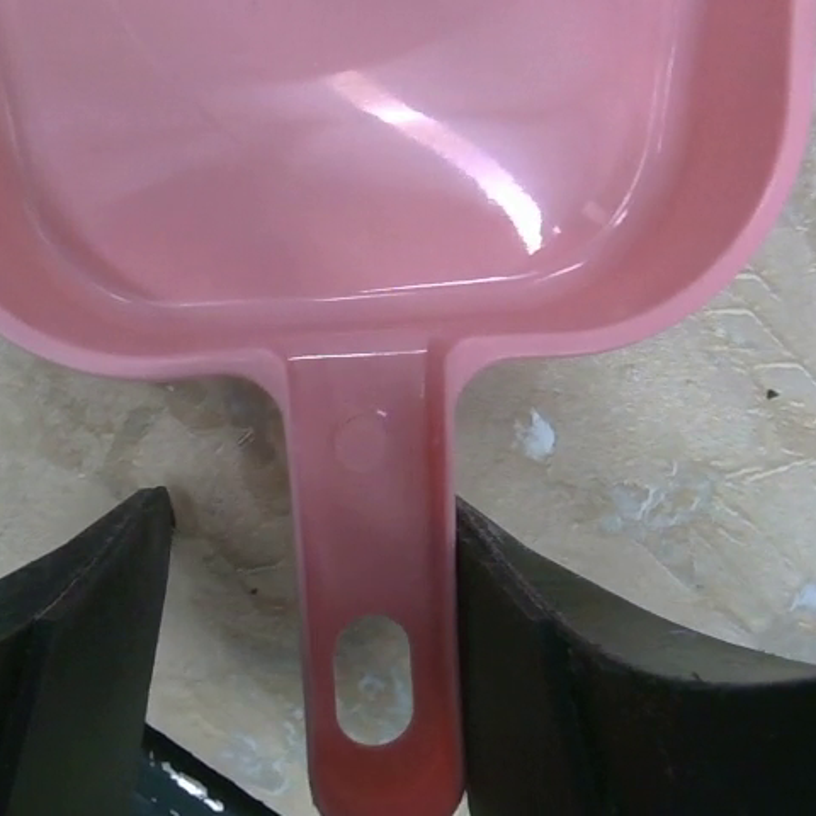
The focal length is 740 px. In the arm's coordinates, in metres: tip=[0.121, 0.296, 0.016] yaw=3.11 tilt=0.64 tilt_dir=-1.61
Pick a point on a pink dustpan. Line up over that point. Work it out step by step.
Pink dustpan: at (335, 199)
Going straight down, the gripper lands at: (293, 548)
Gap right in the image ≈ 0.008 m
Gap up in the image ≈ 0.067 m
Image right, in the arm's axes = (cos(yaw), sin(yaw)) = (cos(3.11), sin(3.11)) = (-1.000, 0.032)
Image up, in the arm's axes = (-sin(yaw), cos(yaw)) = (-0.032, -1.000)
Move = gap right * image right + gap up * image up = 0.008 * (-1.000, 0.032) + 0.067 * (-0.032, -1.000) = (-0.010, -0.067) m
New position = tip + move = (0.121, 0.296) + (-0.010, -0.067) = (0.111, 0.229) m
Distance to move = sqrt((-0.010)^2 + (-0.067)^2) = 0.068 m
Already lined up (within 0.02 m)? 0.068 >= 0.02, so no
